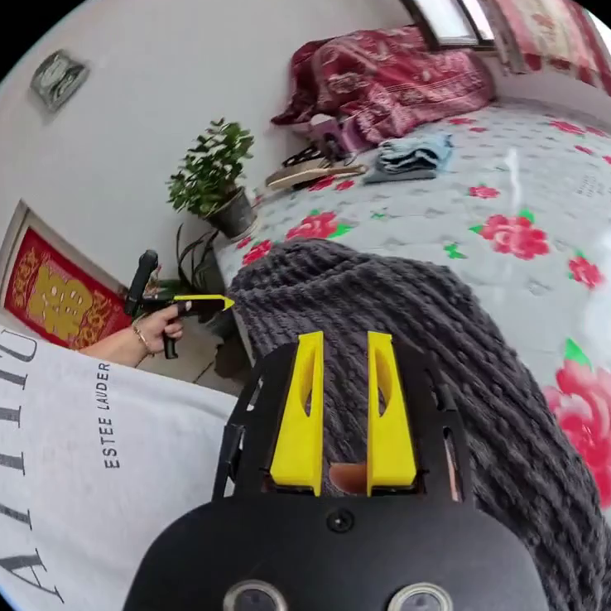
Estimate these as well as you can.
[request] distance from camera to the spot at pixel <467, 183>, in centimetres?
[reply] 55.0 cm
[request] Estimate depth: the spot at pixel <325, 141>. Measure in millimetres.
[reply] 1103 mm
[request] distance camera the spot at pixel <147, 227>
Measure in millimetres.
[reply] 1284 mm
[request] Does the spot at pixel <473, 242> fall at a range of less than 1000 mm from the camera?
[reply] Yes
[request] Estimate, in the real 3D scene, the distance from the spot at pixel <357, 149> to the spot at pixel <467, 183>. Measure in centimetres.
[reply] 68.3 cm
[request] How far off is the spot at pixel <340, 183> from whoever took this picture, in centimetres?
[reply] 92.2 cm
